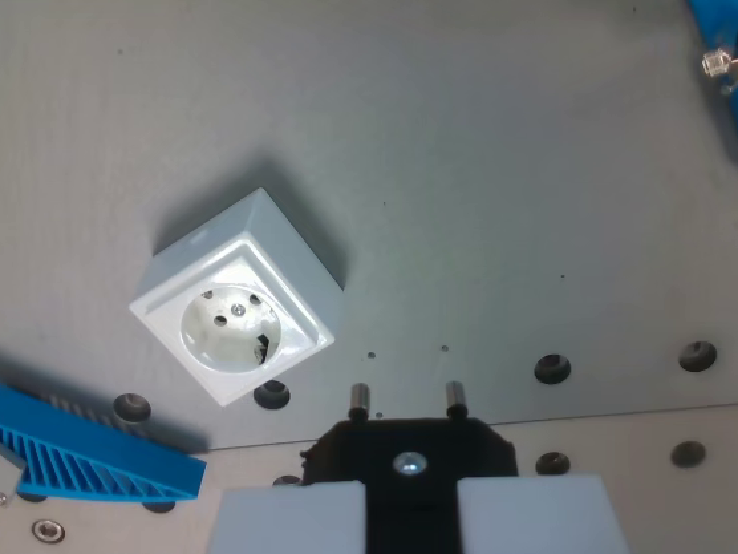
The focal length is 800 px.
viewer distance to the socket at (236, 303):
0.34 m
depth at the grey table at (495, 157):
0.34 m
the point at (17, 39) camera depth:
0.32 m
